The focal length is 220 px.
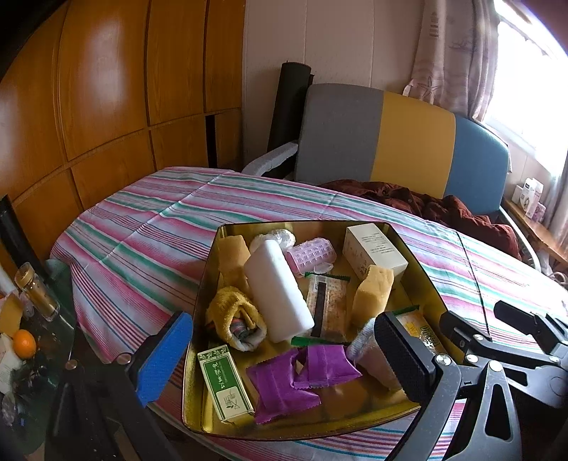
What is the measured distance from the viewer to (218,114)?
3.385 ft

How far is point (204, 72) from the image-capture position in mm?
798

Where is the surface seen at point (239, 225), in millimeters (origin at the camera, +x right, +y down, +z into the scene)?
(-65, -34, 318)

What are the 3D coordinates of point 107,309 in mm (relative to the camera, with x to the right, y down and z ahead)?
(-258, 90, 234)

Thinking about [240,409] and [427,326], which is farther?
[427,326]

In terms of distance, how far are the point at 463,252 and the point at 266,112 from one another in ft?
4.370

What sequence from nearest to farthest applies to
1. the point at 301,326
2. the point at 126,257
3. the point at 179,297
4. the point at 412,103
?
the point at 301,326 < the point at 179,297 < the point at 126,257 < the point at 412,103

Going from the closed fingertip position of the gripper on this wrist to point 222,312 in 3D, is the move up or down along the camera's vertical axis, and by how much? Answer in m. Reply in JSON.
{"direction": "down", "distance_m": 0.024}

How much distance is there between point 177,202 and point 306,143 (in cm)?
74.6

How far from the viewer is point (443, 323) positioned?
0.123 metres

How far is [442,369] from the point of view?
0.176ft

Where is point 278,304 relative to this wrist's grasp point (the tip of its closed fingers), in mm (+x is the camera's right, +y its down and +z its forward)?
(-3, 17, 69)

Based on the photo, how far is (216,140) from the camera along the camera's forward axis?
3.559ft

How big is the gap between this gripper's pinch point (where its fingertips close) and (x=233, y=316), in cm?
8.2

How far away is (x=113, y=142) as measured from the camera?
545mm

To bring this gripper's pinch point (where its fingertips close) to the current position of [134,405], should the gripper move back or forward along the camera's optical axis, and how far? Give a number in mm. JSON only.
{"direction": "back", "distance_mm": 88}

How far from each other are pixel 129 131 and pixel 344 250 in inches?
33.97

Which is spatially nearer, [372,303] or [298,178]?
[372,303]

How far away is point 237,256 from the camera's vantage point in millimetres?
252

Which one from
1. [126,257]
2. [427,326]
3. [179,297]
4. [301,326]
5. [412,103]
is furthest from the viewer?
[412,103]

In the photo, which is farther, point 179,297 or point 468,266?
point 468,266

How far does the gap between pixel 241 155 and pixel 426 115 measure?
46.35 inches

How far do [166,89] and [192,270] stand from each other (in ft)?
2.894

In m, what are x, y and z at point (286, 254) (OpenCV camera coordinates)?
(0.005, 0.009, 0.306)

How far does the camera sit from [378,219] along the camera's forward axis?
1.442ft

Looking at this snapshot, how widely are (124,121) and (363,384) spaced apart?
39.06 inches

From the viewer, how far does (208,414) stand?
0.500 feet
